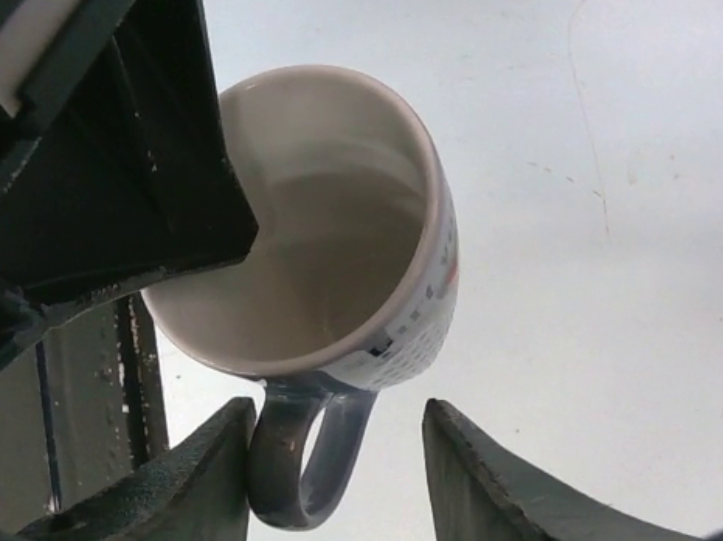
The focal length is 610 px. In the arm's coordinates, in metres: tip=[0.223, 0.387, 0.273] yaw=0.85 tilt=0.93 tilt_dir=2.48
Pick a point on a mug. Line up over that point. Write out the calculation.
Mug: pixel (334, 312)
Going straight down, the gripper lands at: (341, 408)
Offset right in the image ≈ -0.006 m
Offset up in the image ≈ 0.027 m
Image right, in the arm's axes = (cos(yaw), sin(yaw)) = (cos(0.85), sin(0.85)) = (0.660, 0.751)
Image up, in the arm's axes = (-sin(yaw), cos(yaw)) = (-0.751, 0.660)
Move = offset right × image right + offset up × image up = -0.006 × (0.660, 0.751) + 0.027 × (-0.751, 0.660) = (-0.024, 0.013) m
New position = tip + move = (0.223, 0.387) + (-0.024, 0.013) = (0.199, 0.400) m
Length of the move = √((-0.024)² + 0.013²) = 0.027 m
Already lined up (within 0.02 m)? 0.027 ≥ 0.02, so no
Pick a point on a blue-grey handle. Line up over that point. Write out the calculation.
Blue-grey handle: pixel (294, 498)
Going straight down, the gripper lands at: (341, 408)
Offset right in the image ≈ -0.010 m
Offset up in the image ≈ -0.018 m
Image right, in the arm's axes = (cos(yaw), sin(yaw)) = (cos(0.85), sin(0.85)) = (0.660, 0.751)
Image up, in the arm's axes = (-sin(yaw), cos(yaw)) = (-0.751, 0.660)
Move = offset right × image right + offset up × image up = -0.010 × (0.660, 0.751) + (-0.018) × (-0.751, 0.660) = (0.007, -0.019) m
New position = tip + move = (0.223, 0.387) + (0.007, -0.019) = (0.230, 0.368) m
Length of the move = √(0.007² + (-0.019)²) = 0.02025 m
Already lined up (within 0.02 m)? 0.02025 ≥ 0.02, so no
